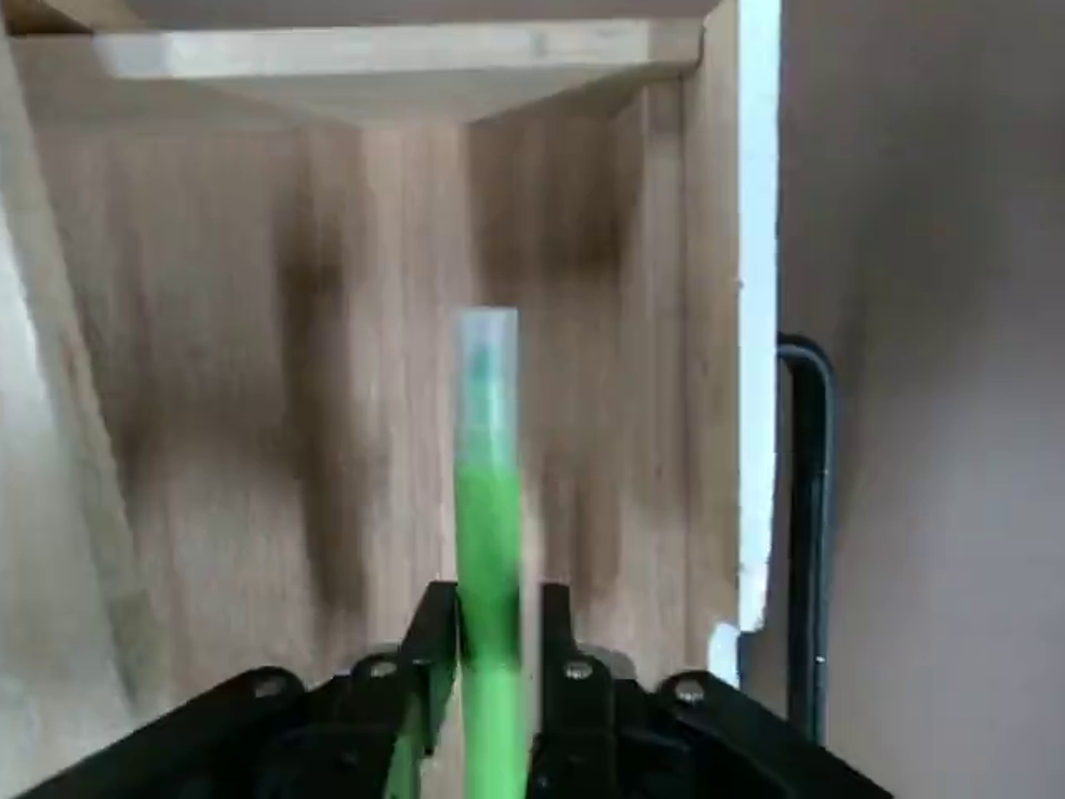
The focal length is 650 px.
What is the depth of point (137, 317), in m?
0.191
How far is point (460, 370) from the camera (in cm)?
13.9
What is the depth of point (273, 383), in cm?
19.7
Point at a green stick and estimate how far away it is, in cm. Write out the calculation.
Location: (486, 501)
Edges: (457, 553), (521, 552)
Size in pixels = √((521 - 457)² + (553 - 552)²) = 64 px
Real size ≈ 1.4 cm
Distance from the camera = focal length · real size / size in pixels = 650 · 1.4 / 64 = 14.2 cm
